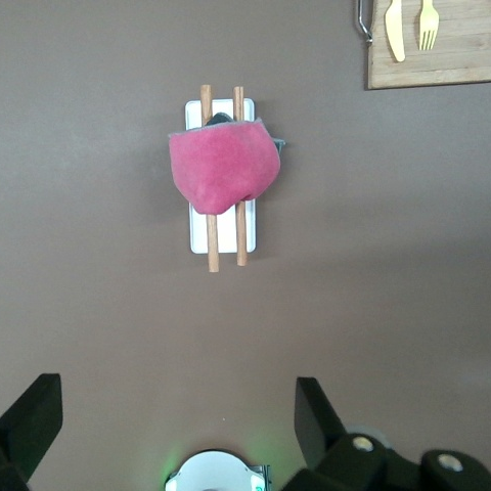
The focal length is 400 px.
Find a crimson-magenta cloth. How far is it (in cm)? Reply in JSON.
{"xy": [225, 163], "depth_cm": 49.5}
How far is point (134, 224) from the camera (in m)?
0.658
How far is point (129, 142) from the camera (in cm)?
63.2
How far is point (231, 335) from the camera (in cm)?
69.1
